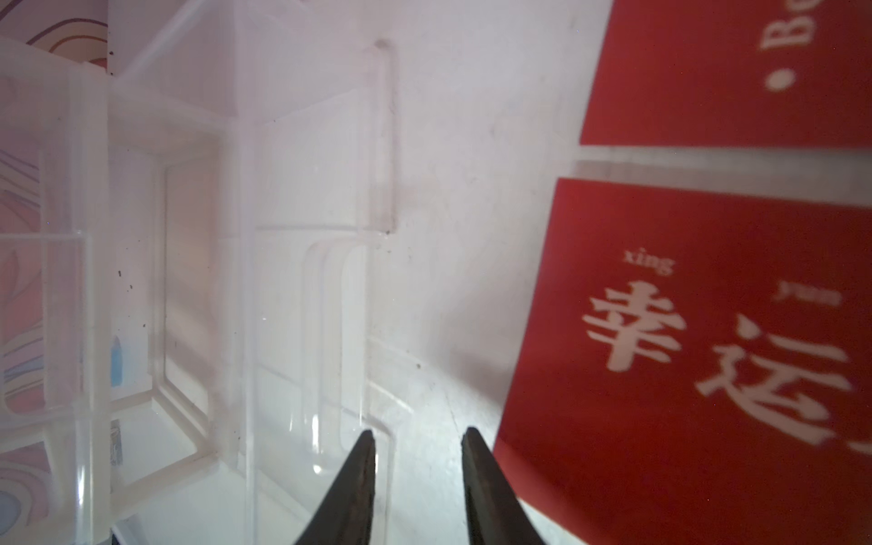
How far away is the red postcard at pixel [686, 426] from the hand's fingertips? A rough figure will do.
3 inches.

